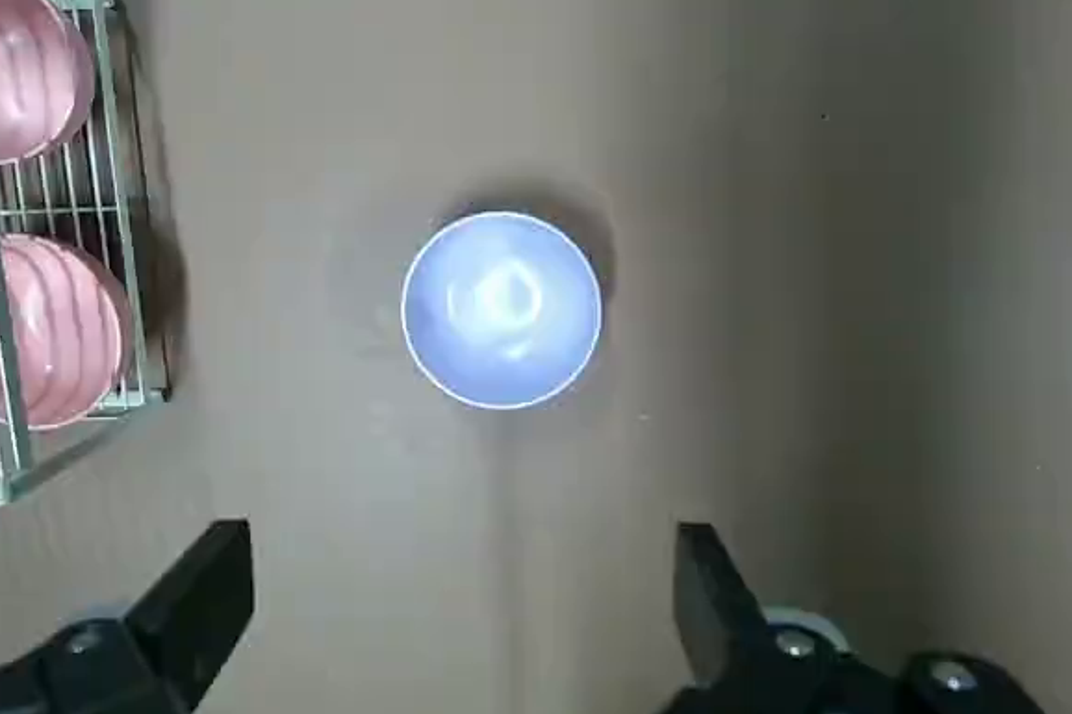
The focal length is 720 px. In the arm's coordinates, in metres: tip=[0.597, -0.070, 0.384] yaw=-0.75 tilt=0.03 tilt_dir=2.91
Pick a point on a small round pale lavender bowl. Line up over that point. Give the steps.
Small round pale lavender bowl: at (503, 310)
Spot straight below the gripper: (514, 301)
Error right in the image ≈ -0.007 m
Error up in the image ≈ -0.007 m
Image right, in the arm's axes = (cos(yaw), sin(yaw)) = (cos(-0.75), sin(-0.75)) = (0.732, -0.682)
Image up, in the arm's axes = (-sin(yaw), cos(yaw)) = (0.682, 0.732)
Move = error right × image right + error up × image up = -0.007 × (0.732, -0.682) + (-0.007) × (0.682, 0.732) = (-0.010, 0.000) m
Target = tip + move = (0.597, -0.070) + (-0.010, 0.000) = (0.587, -0.070) m
Distance to move = √((-0.010)² + 0.000²) = 0.010 m
Lined up before moving (within 0.02 m)? 0.010 < 0.02, so yes
